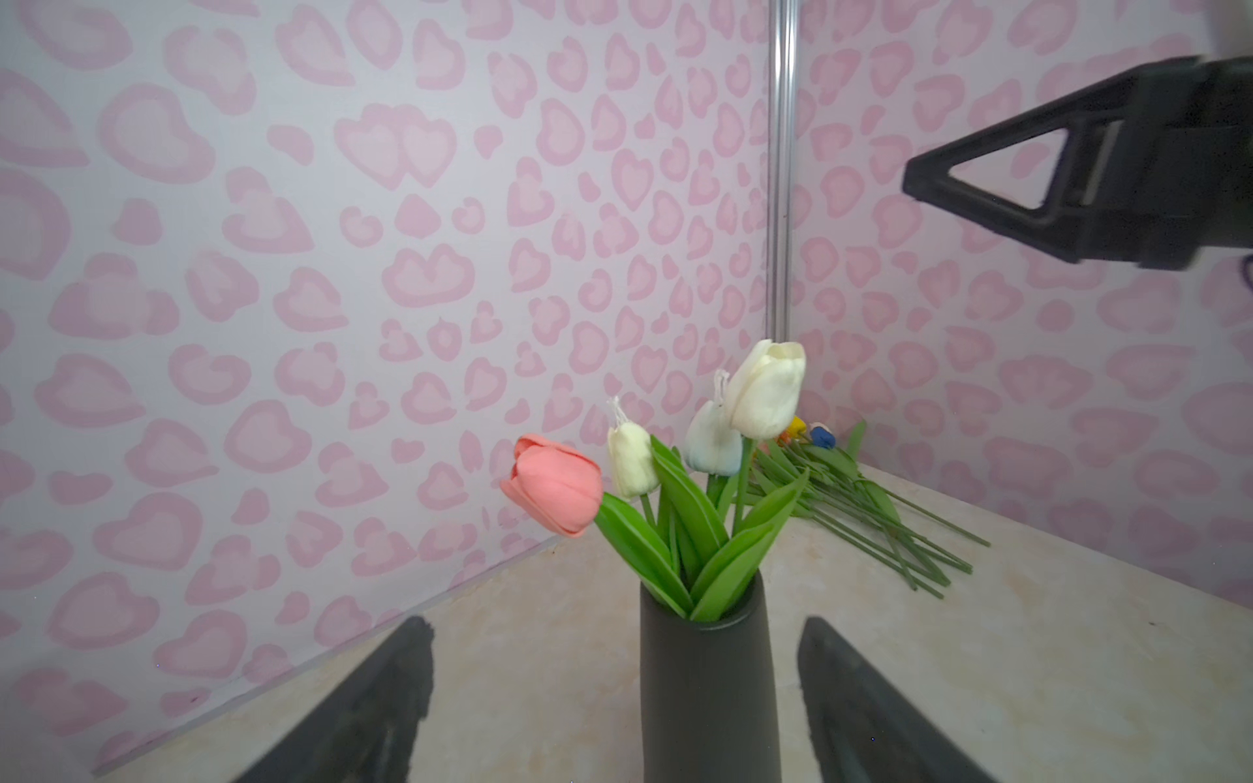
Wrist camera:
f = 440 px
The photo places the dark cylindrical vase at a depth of 23 cm.
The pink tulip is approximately 4 cm in width.
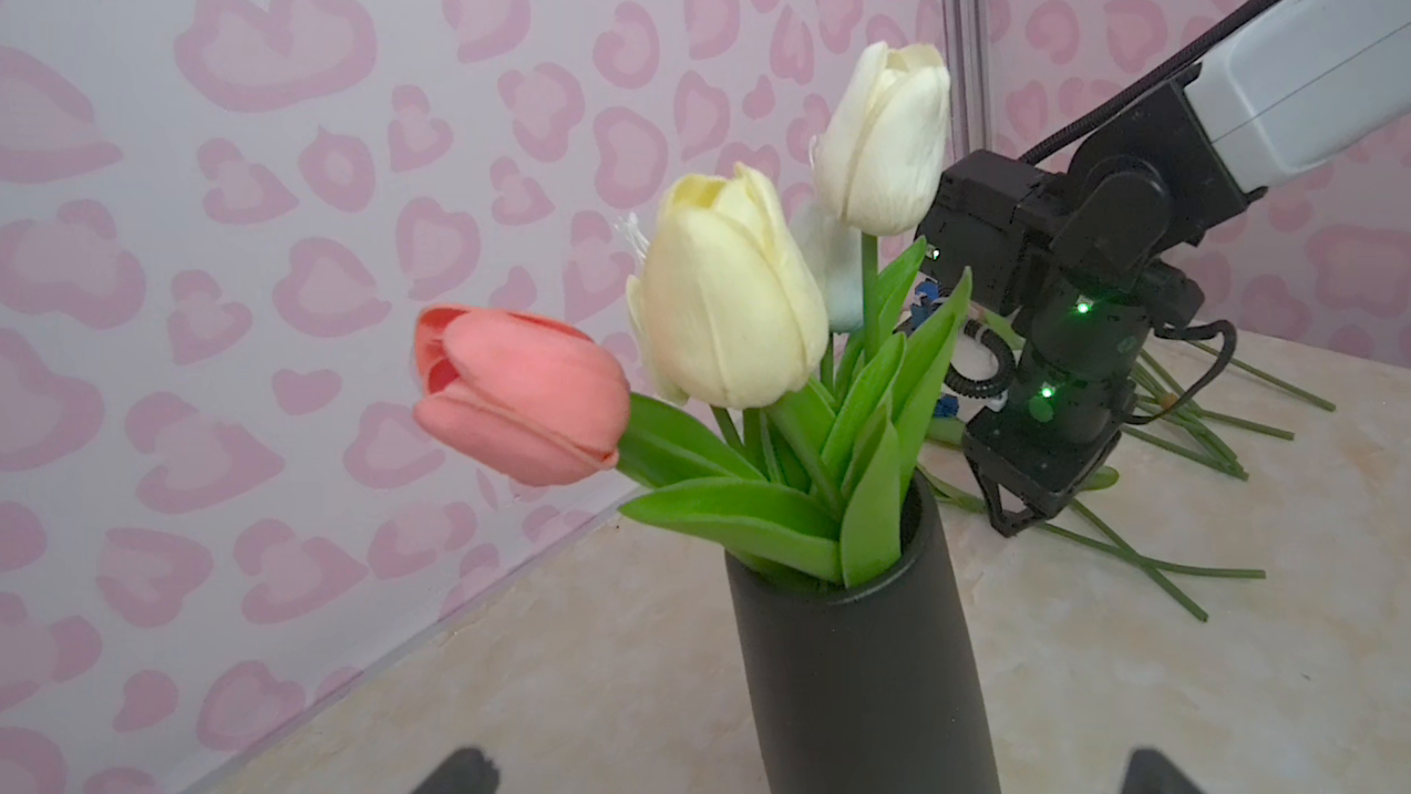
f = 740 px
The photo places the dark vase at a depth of 22 cm.
